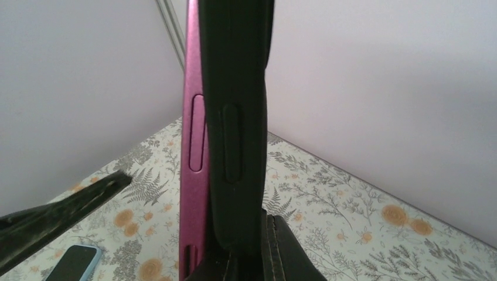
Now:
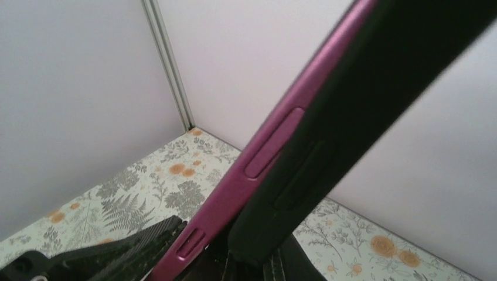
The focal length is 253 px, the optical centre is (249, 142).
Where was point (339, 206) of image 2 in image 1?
[351, 177]
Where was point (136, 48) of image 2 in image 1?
[142, 21]
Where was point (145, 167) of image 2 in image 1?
[157, 142]
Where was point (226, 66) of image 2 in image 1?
hidden
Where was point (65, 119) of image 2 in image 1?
[78, 96]
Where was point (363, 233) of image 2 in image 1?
[374, 203]
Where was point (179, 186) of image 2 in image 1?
hidden
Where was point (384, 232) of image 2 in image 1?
[396, 201]
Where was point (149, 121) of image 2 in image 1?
[160, 96]
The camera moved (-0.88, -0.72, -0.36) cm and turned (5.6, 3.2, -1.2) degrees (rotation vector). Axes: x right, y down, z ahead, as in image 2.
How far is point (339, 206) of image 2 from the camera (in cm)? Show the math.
Same point in image 1: (351, 177)
Lens distortion: small
Corrected for the turn = (351, 177) rotated by (-5.6, -3.2, 1.2) degrees = (336, 204)
Parallax in x = 336 − 339 = -3 px, too small to triangulate
Estimated depth ≈ 50.7 cm
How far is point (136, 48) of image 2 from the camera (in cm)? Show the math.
Same point in image 1: (142, 21)
Lens distortion: small
Corrected for the turn = (142, 21) rotated by (-5.6, -3.2, 1.2) degrees = (132, 45)
Parallax in x = 132 − 136 = -4 px, too small to triangulate
Estimated depth ≈ 65.5 cm
